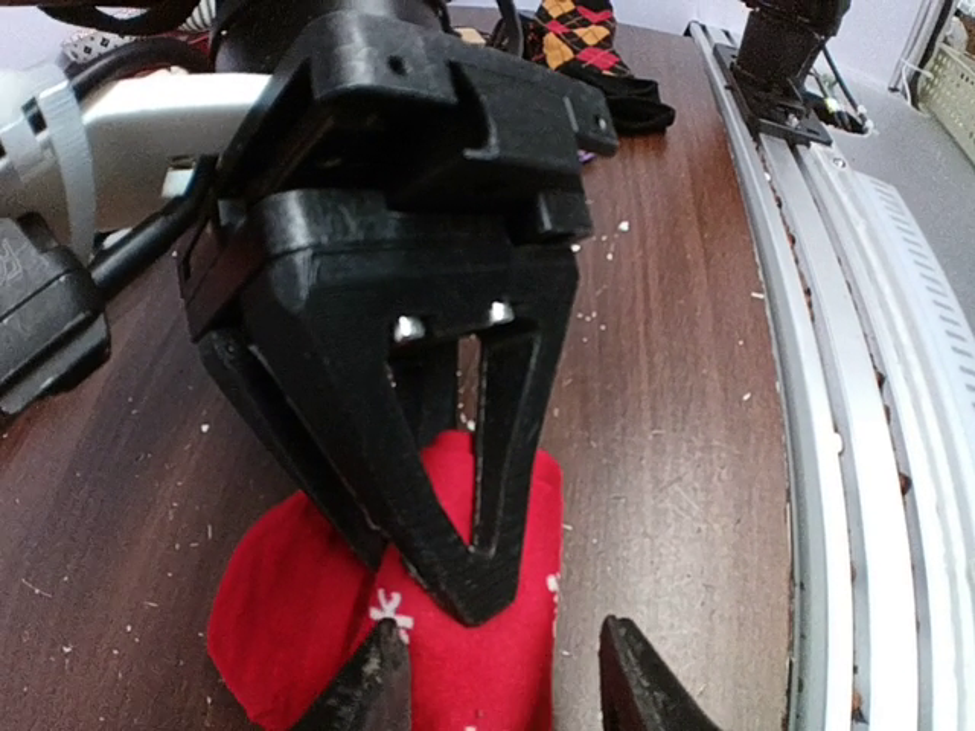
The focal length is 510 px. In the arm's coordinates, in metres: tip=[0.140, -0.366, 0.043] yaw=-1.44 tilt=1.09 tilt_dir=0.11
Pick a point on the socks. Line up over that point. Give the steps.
Socks: pixel (305, 609)
Going straight down, the gripper lands at: (505, 643)
Error right in the image: about -0.048 m
Error up in the image: about 0.007 m
Image right, in the arm's axes = (cos(yaw), sin(yaw)) = (cos(-1.44), sin(-1.44)) = (0.130, -0.991)
Image up, in the arm's axes = (-sin(yaw), cos(yaw)) = (0.991, 0.130)
Move = error right * image right + error up * image up = -0.048 * (0.130, -0.991) + 0.007 * (0.991, 0.130) = (0.001, 0.048) m
Target = tip + move = (0.140, -0.366) + (0.001, 0.048) = (0.141, -0.318) m
Length of the move = sqrt(0.001^2 + 0.048^2) = 0.048 m
Lined up before moving (within 0.02 m)? 0.048 >= 0.02, so no
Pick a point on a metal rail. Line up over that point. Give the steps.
Metal rail: pixel (853, 381)
Going straight down, the gripper lands at: (505, 643)
Error right in the image: about 0.144 m
Error up in the image: about 0.092 m
Image right, in the arm's axes = (cos(yaw), sin(yaw)) = (cos(-1.44), sin(-1.44)) = (0.130, -0.991)
Image up, in the arm's axes = (-sin(yaw), cos(yaw)) = (0.991, 0.130)
Move = error right * image right + error up * image up = 0.144 * (0.130, -0.991) + 0.092 * (0.991, 0.130) = (0.110, -0.131) m
Target = tip + move = (0.140, -0.366) + (0.110, -0.131) = (0.250, -0.497) m
Length of the move = sqrt(0.110^2 + (-0.131)^2) = 0.171 m
Lined up before moving (within 0.02 m)? 0.171 >= 0.02, so no
